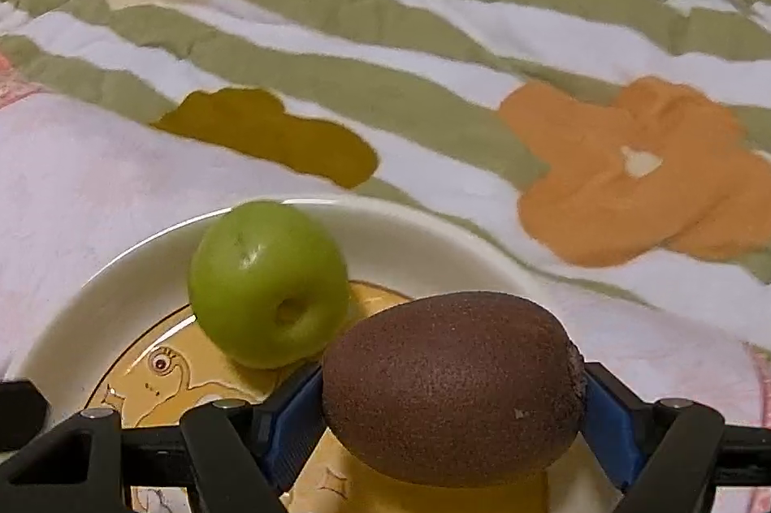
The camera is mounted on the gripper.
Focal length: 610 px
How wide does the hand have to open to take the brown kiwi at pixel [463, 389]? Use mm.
56 millimetres
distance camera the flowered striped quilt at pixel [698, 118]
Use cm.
55.7 centimetres
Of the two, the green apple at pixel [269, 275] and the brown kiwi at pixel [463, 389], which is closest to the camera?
The brown kiwi
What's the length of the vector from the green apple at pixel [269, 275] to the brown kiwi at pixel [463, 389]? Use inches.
3.2 inches
